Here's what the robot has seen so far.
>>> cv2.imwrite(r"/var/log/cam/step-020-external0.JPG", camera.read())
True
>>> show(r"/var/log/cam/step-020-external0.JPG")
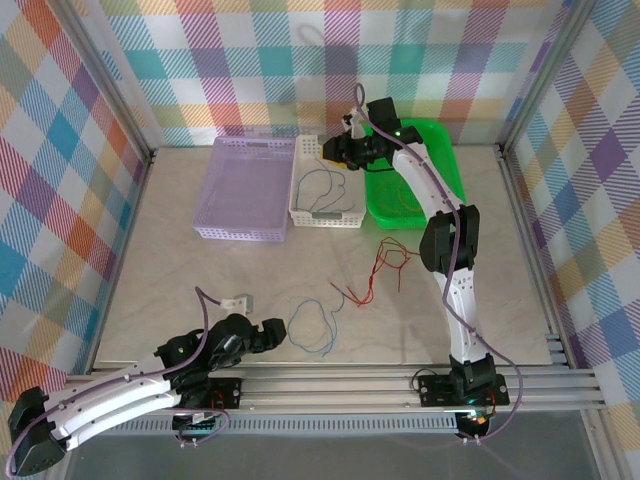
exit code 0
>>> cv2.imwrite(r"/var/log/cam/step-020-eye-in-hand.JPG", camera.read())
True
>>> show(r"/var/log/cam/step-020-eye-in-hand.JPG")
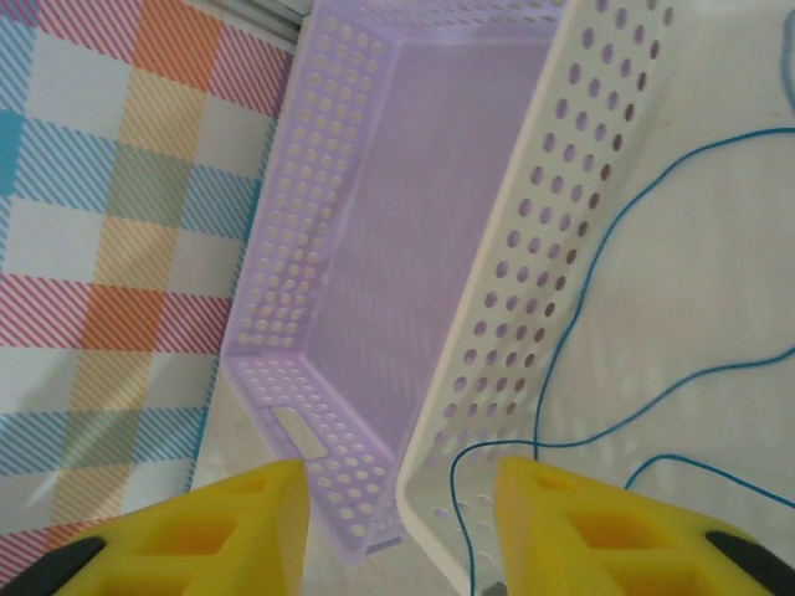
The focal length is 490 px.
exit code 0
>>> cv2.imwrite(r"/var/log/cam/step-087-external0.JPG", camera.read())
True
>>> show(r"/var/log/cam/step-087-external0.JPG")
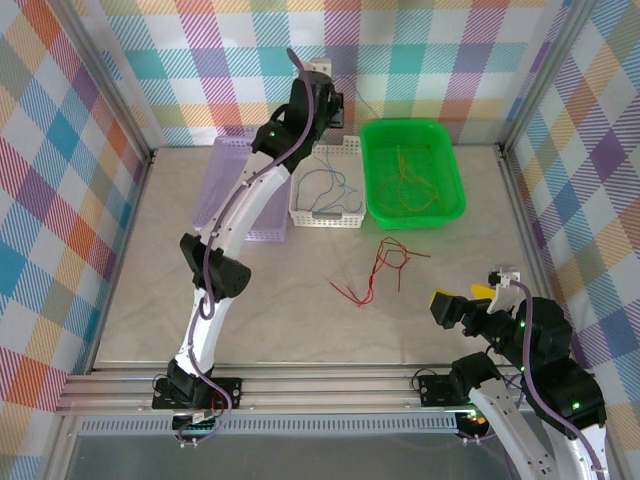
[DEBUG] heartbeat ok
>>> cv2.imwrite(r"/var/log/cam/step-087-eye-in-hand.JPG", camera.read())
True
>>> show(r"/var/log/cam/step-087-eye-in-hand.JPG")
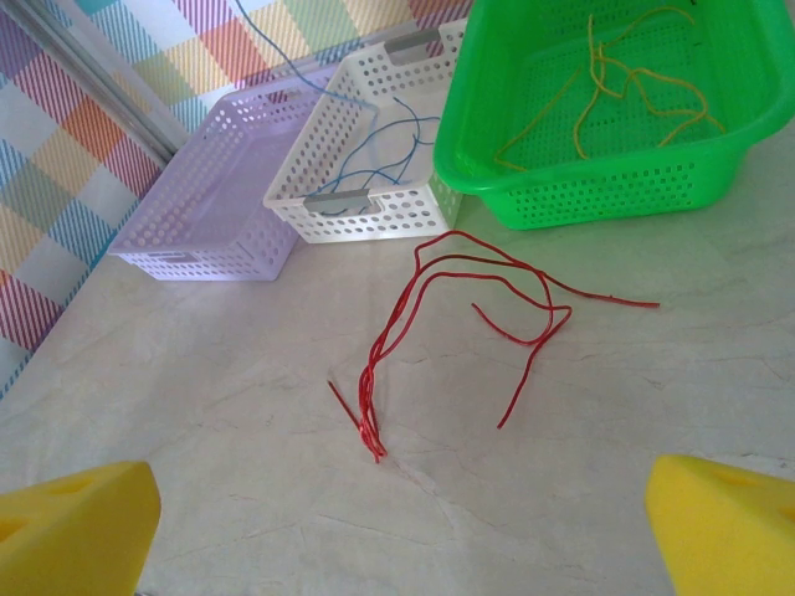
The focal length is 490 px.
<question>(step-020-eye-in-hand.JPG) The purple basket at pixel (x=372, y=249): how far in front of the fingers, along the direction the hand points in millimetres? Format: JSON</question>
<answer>{"estimate_mm": 328}</answer>
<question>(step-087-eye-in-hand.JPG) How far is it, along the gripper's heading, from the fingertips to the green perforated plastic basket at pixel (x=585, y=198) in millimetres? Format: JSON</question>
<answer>{"estimate_mm": 325}</answer>
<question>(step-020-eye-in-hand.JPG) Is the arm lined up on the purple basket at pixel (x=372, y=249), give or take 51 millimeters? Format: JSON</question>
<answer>{"estimate": false}</answer>
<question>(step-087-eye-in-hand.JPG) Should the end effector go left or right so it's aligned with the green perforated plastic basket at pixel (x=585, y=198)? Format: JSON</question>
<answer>{"estimate": "right"}</answer>
